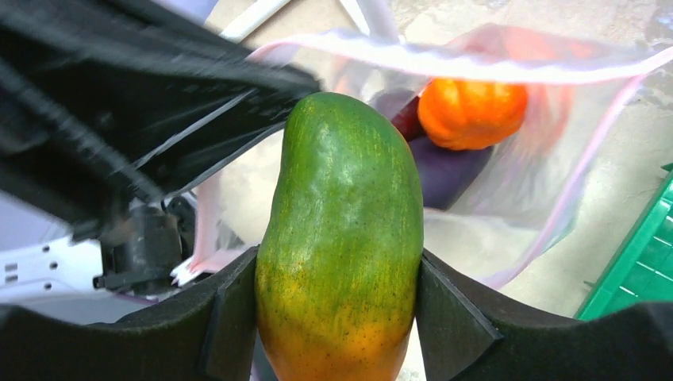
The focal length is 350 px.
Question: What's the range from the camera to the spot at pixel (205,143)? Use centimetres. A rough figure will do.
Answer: approx. 14cm

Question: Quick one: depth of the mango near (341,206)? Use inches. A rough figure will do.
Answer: approx. 4in

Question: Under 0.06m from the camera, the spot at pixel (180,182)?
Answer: no

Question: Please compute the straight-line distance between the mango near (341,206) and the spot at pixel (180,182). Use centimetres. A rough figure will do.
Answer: approx. 8cm

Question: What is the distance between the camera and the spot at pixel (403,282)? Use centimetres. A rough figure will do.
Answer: approx. 12cm

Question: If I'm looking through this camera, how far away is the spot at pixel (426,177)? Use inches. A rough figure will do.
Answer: approx. 12in

